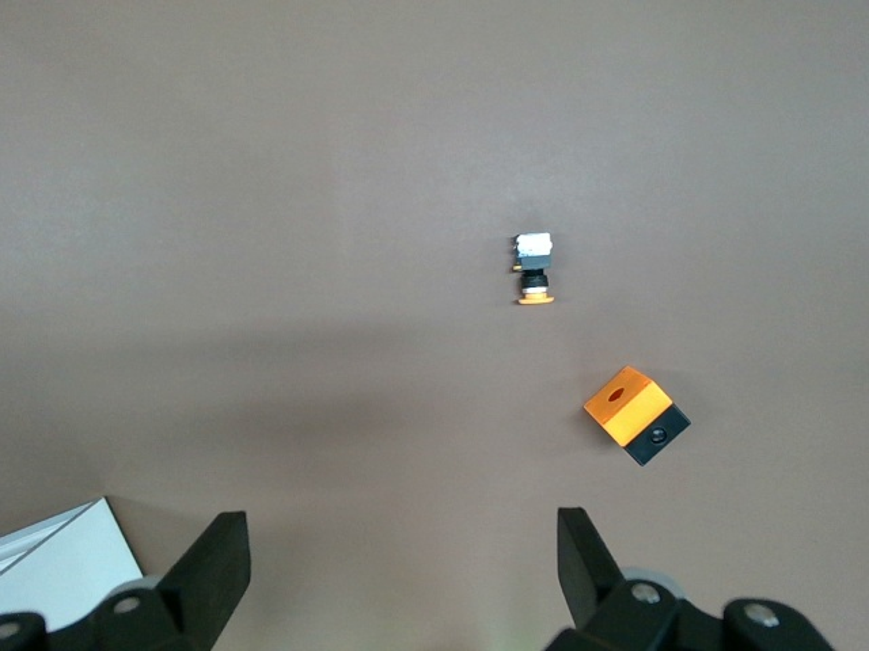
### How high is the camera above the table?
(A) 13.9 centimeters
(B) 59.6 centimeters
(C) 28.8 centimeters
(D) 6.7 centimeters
B

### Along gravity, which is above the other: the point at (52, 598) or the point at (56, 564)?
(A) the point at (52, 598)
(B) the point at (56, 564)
A

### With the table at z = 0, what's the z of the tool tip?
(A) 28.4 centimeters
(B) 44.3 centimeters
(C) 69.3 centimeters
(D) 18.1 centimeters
B

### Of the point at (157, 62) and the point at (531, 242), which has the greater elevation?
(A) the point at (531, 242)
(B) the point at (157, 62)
A

